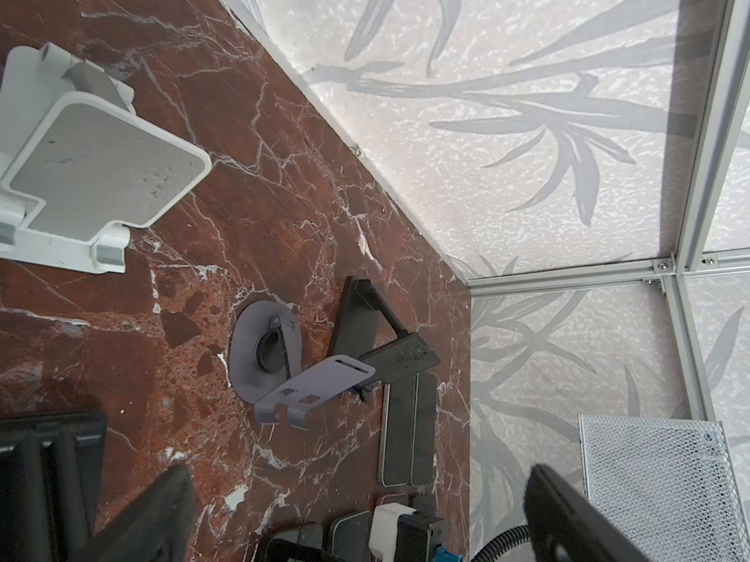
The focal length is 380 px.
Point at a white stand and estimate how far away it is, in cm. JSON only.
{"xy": [81, 165], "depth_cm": 17.0}
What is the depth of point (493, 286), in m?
0.866
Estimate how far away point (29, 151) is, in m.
0.158
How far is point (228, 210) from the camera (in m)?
0.319
